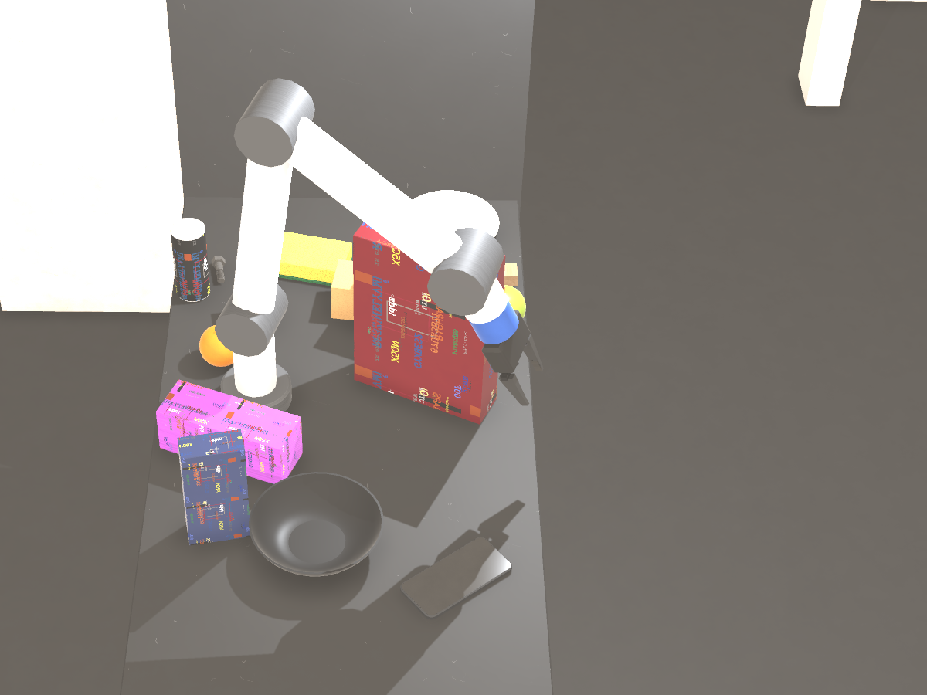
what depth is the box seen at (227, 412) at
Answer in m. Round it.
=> 2.7 m.
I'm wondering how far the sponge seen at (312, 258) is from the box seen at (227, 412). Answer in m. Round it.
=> I get 0.4 m.
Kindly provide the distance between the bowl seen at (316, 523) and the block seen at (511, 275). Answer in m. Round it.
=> That's roughly 0.6 m.
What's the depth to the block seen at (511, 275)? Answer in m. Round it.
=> The depth is 3.0 m.
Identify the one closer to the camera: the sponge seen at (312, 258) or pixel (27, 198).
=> The sponge seen at (312, 258) is the nearer one.
